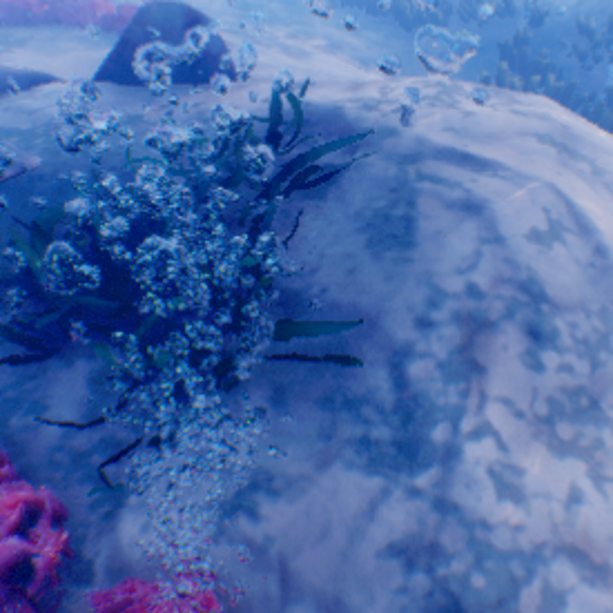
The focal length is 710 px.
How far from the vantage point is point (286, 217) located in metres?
5.55

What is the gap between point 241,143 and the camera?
601 centimetres

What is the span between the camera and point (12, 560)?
4.20m

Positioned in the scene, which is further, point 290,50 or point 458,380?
point 290,50

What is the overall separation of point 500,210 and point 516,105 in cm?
178

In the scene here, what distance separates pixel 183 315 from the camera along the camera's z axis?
208 inches

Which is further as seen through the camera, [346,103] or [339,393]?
[346,103]

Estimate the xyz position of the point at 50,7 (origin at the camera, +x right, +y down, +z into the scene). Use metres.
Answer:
(-4.29, -5.09, 11.77)

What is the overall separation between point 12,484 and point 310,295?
6.87 feet

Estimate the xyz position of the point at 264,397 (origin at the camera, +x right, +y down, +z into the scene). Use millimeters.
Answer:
(-248, 543, 4799)

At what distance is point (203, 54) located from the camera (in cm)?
776

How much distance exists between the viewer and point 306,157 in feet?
17.7

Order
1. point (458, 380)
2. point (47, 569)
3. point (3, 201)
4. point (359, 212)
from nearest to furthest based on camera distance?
1. point (47, 569)
2. point (458, 380)
3. point (359, 212)
4. point (3, 201)

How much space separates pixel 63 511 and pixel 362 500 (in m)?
1.74

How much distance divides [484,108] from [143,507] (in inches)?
168

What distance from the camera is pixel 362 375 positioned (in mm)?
4703

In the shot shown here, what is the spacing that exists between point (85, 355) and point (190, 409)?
3.38 ft

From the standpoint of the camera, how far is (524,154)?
18.0 ft

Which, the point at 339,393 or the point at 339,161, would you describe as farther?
the point at 339,161

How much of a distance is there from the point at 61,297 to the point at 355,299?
1968mm

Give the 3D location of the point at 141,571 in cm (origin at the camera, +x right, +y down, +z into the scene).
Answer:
(-89, 142, 436)

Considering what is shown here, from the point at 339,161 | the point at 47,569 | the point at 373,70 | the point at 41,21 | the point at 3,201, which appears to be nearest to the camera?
the point at 47,569

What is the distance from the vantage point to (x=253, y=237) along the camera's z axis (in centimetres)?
528
